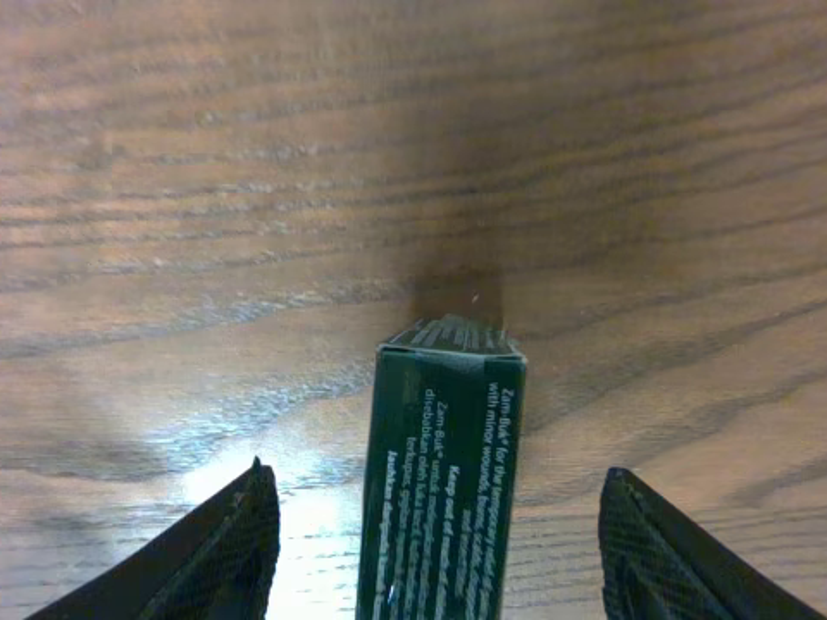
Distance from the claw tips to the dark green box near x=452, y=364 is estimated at 1.1in.
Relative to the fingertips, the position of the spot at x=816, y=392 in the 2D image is higher.
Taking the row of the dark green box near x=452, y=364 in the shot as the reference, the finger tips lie below it.
